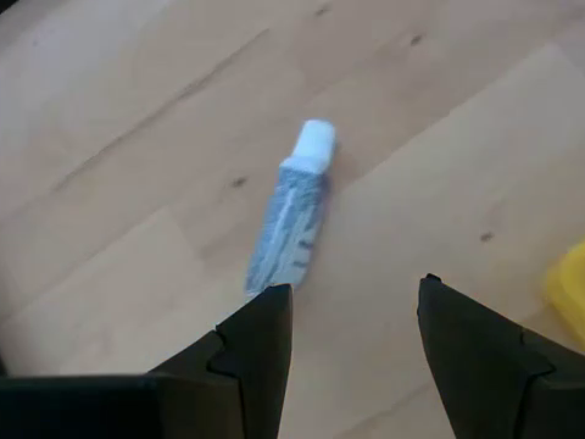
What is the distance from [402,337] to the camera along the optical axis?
0.170 metres

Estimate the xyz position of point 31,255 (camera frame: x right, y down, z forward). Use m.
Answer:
(-0.136, 0.019, 0.213)

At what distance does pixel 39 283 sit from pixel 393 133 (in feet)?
0.636

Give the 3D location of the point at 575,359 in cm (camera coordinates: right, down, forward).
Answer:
(4.6, 2.3, 6.0)

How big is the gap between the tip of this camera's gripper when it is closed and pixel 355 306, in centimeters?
7.2

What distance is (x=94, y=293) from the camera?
20.2cm

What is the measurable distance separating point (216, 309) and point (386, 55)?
0.491 feet

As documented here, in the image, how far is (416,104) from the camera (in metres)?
0.188

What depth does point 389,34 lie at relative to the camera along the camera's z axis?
19.7 centimetres

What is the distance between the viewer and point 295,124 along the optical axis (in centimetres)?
19.8

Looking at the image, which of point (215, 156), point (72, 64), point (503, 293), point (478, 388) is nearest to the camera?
point (478, 388)

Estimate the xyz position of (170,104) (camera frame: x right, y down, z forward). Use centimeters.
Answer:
(-6.4, -6.1, 21.3)

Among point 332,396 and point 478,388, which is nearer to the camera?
point 478,388

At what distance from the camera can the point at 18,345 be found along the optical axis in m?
0.204

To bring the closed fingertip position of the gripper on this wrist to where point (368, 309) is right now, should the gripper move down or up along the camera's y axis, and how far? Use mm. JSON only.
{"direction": "down", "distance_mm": 20}

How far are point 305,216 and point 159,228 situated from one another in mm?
80

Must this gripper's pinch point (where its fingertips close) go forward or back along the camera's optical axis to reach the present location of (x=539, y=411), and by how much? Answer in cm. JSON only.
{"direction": "back", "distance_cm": 5.4}

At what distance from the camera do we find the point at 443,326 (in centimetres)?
8.6

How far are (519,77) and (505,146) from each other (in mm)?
35

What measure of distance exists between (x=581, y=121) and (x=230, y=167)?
0.545ft

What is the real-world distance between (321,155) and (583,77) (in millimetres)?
128

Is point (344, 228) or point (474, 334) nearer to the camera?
point (474, 334)

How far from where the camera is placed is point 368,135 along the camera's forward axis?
18.9 cm

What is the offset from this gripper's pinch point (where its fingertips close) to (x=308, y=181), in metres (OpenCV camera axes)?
(-0.010, -0.037, 0.061)

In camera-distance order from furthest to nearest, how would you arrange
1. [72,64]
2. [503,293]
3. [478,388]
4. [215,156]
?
[72,64], [215,156], [503,293], [478,388]

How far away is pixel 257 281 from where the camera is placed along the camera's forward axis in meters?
0.163
